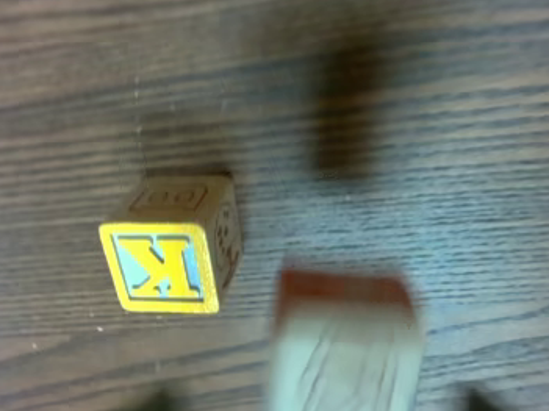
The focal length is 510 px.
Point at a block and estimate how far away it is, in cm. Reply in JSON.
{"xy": [171, 233], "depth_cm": 13.2}
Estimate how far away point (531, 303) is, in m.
0.169
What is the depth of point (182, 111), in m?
0.147
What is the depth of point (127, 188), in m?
0.162
